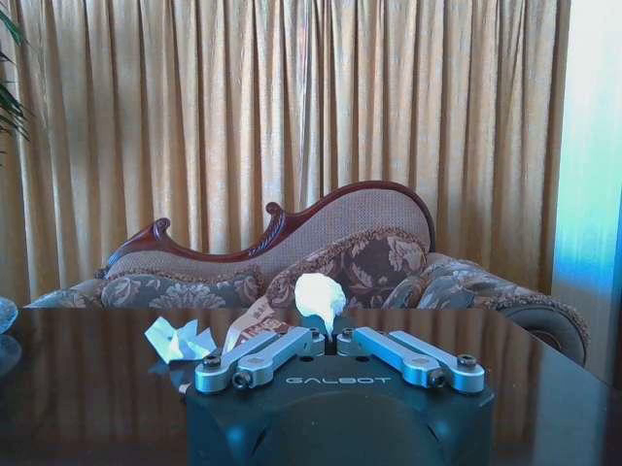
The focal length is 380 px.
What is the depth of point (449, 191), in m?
2.460
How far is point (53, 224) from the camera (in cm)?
243.4
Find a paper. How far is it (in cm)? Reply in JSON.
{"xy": [180, 340], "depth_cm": 50.6}
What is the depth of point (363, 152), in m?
2.453
